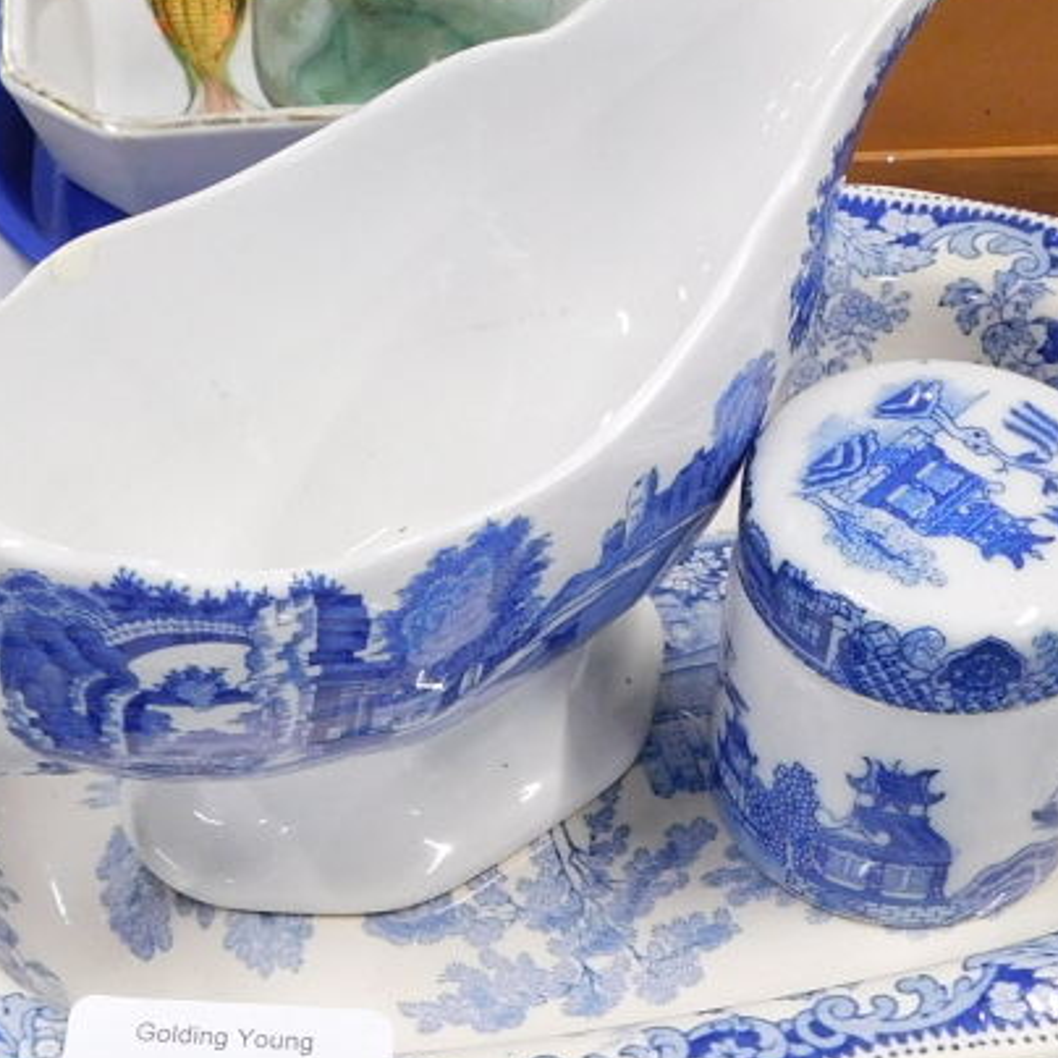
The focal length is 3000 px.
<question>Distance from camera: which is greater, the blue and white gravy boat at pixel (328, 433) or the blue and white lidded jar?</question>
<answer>blue and white gravy boat</answer>
